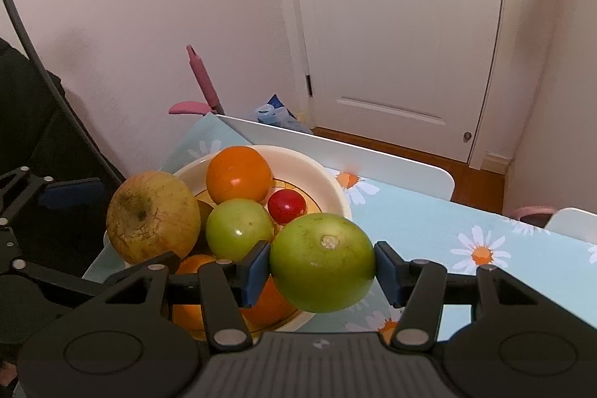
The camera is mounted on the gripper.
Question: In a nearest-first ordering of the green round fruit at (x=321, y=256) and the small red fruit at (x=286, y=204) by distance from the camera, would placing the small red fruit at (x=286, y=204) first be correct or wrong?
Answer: Wrong.

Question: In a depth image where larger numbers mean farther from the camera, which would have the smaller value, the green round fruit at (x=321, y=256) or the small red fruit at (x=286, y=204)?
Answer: The green round fruit.

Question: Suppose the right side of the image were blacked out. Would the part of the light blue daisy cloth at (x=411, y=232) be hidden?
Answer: Yes.

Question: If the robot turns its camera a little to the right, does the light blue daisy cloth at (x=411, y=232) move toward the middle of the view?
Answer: Yes.

